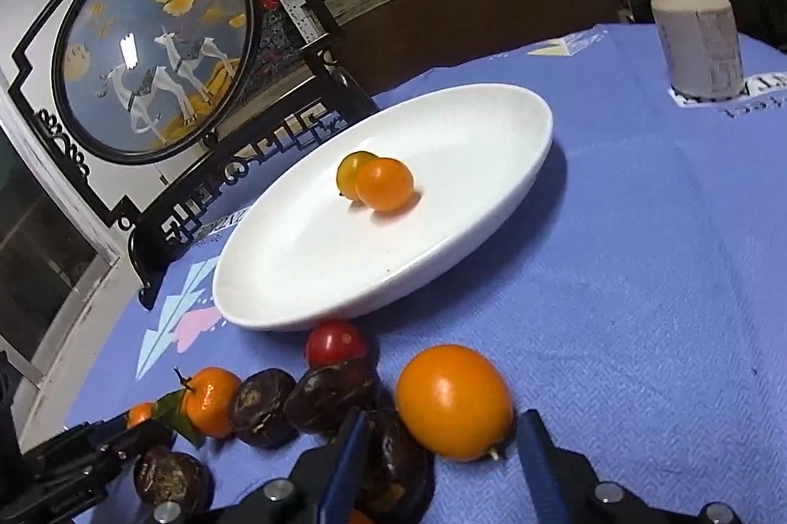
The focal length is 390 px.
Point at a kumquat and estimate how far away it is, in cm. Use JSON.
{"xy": [453, 401], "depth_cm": 11.3}
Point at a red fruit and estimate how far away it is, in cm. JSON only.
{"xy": [336, 345], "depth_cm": 16.0}
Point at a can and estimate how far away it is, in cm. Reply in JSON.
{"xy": [700, 38], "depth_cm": 16.4}
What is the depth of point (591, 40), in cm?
34.3
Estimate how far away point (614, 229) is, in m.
0.16
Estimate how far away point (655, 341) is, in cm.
12.3
